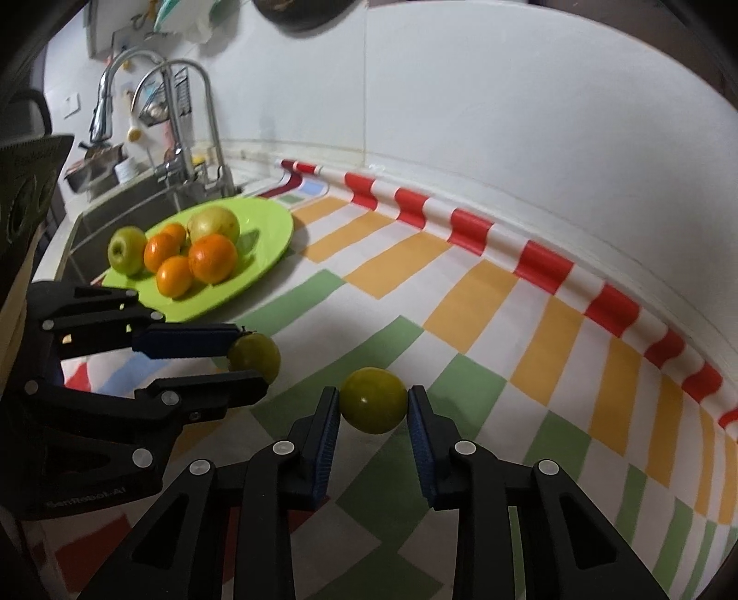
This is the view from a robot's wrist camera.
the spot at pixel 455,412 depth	0.145 meters
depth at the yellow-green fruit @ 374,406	0.106 meters
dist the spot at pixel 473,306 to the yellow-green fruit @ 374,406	0.129 meters
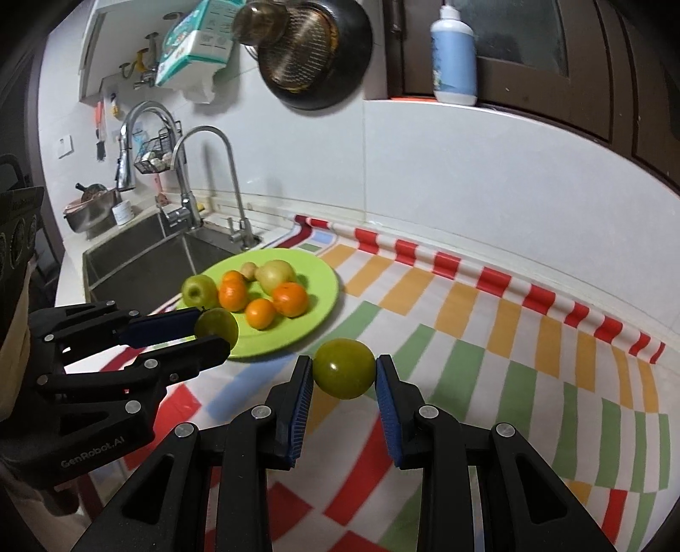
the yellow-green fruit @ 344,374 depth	0.107 meters
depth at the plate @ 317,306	0.309 meters
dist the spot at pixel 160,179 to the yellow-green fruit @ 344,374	1.277 meters
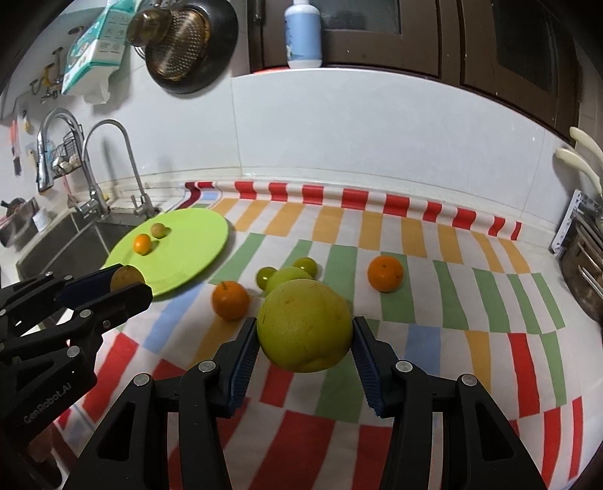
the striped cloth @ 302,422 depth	0.153 meters
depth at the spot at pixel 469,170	0.312 meters
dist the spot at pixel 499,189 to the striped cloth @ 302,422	0.476 meters
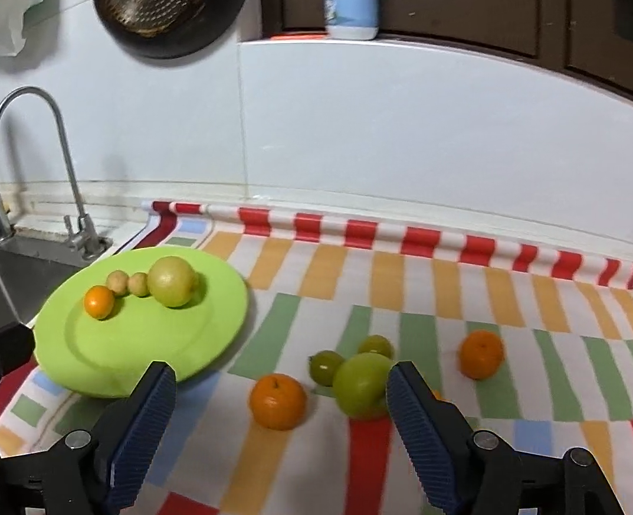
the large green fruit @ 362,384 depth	0.231 meters
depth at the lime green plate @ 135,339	0.299 meters
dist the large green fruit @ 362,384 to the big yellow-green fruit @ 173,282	0.196 meters
